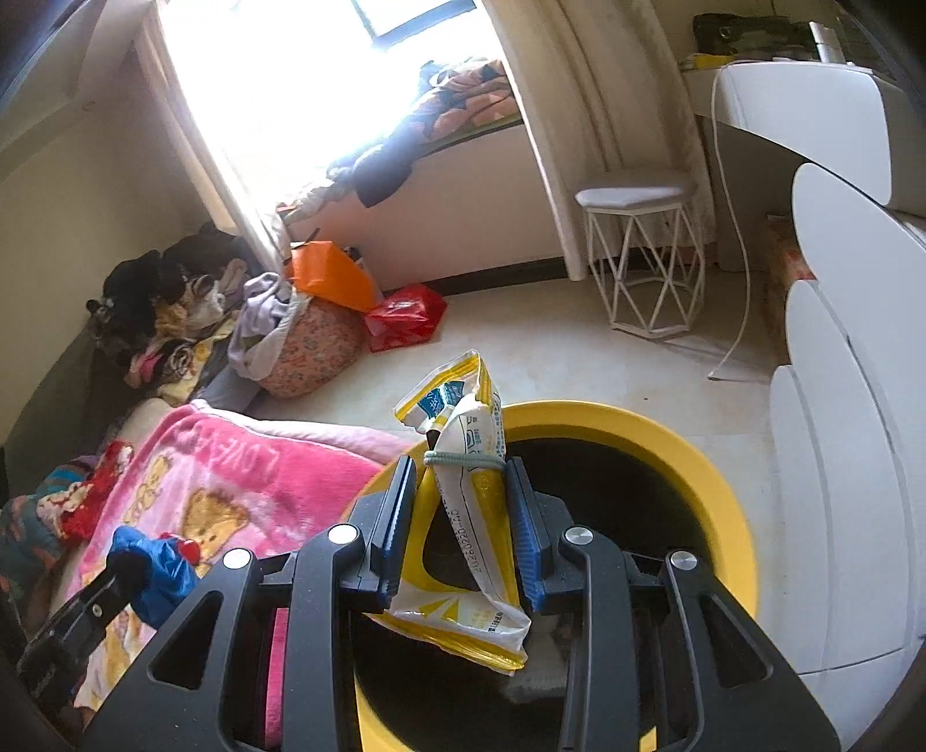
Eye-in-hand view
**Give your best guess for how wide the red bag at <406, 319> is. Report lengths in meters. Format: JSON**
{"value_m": 0.36}

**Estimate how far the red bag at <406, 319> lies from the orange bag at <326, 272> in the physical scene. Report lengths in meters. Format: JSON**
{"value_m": 0.40}

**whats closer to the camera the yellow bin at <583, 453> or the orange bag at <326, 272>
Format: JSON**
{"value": "yellow bin"}

